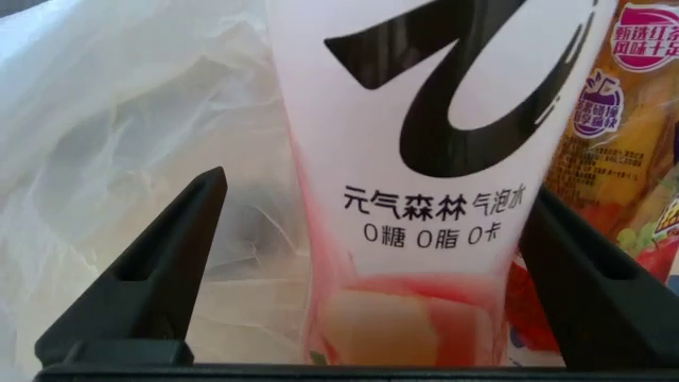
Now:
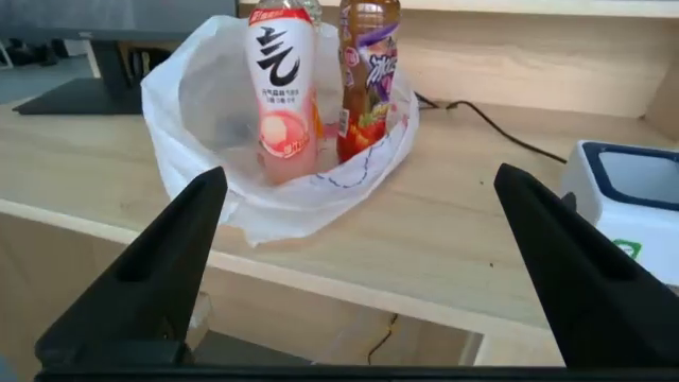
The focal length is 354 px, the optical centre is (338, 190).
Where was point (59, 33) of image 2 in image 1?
out of view
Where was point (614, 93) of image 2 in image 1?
out of view
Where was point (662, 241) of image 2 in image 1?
out of view
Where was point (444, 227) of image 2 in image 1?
out of view
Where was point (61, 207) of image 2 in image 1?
out of view
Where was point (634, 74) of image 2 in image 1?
out of view
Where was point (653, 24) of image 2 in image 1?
out of view
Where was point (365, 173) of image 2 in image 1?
out of view
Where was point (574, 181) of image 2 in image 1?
out of view
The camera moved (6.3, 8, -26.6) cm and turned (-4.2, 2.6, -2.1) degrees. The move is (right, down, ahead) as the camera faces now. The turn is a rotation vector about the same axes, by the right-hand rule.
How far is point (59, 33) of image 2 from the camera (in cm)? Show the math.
Match in image 1: out of view, so can't triangulate
Depth ≈ 57.2 cm
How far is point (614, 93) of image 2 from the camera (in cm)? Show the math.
Match in image 1: out of view, so can't triangulate
Depth ≈ 55.0 cm
